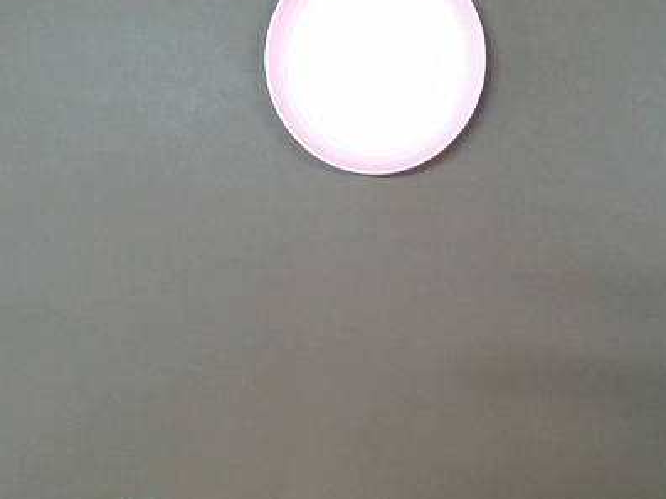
Input: What is the distance between the camera and pixel <621, 365> in cm?
Output: 62.0 cm
Input: From the camera, how far is the pink plate at pixel <375, 56> in cm?
Output: 61.3 cm
Input: Find the distance between pixel <219, 36> and the camera. Give it in cm.
Output: 63.9 cm
Input: Report the depth value at pixel <606, 367>. Give it in cm.
Output: 62.2 cm
Input: Give the depth of pixel <350, 274> relative to the camera. Give it in cm.
Output: 64.8 cm
Input: Estimate depth: pixel <391, 390>. Give it in cm.
Output: 65.7 cm
